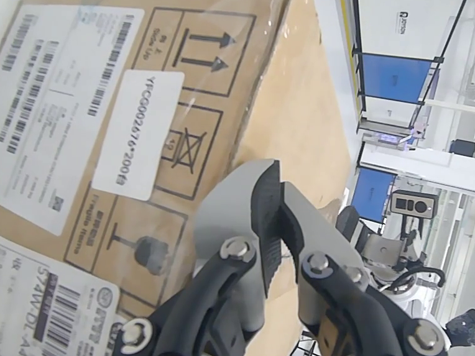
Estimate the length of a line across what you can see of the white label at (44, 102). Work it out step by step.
Actual size ≈ 9.7 cm
Edge pixels: (5, 207), (80, 7)
Size in the image = √((80 − 5)² + (207 − 7)²) = 214 px
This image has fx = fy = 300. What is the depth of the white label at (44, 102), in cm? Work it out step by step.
Depth = focal length × actual size / size in the image = 300 × 9.7 / 214 = 13.6 cm
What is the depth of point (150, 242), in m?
0.100
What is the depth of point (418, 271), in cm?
38.1
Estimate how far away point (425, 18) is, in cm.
286.2
